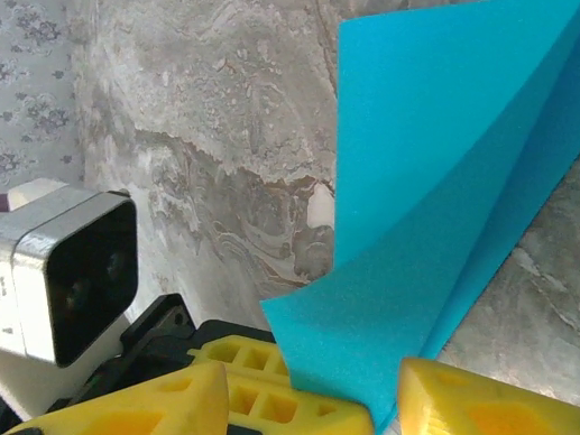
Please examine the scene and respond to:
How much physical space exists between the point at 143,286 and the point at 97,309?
0.874 feet

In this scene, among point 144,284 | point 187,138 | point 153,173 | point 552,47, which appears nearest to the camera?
point 552,47

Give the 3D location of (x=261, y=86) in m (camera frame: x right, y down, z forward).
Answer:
(-0.012, -0.057, 0.190)

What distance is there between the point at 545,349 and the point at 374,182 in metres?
0.065

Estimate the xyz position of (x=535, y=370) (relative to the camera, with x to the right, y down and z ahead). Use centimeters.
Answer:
(5.8, 3.6, 10.1)

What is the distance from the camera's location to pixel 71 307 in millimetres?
127

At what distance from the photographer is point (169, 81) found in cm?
28.3

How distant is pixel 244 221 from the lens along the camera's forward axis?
0.713 ft

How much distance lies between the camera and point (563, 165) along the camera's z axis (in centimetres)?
9.0

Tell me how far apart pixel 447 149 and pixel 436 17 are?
0.034m

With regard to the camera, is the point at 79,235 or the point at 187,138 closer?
the point at 79,235

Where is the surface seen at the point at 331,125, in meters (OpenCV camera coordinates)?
(0.015, -0.033, 0.154)

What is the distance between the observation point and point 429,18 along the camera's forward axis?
11.2cm

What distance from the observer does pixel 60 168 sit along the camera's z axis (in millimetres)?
621

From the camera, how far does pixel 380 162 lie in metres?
0.132

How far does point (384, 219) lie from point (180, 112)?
0.599 ft

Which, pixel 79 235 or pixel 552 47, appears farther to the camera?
pixel 79 235

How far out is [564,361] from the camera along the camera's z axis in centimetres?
9.5

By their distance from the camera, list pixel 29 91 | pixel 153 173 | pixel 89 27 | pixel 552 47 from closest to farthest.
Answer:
1. pixel 552 47
2. pixel 153 173
3. pixel 89 27
4. pixel 29 91

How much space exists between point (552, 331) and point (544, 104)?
5.1cm

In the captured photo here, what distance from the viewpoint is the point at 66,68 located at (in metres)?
0.611

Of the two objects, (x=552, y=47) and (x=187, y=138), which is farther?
(x=187, y=138)

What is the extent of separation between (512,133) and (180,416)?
86 millimetres
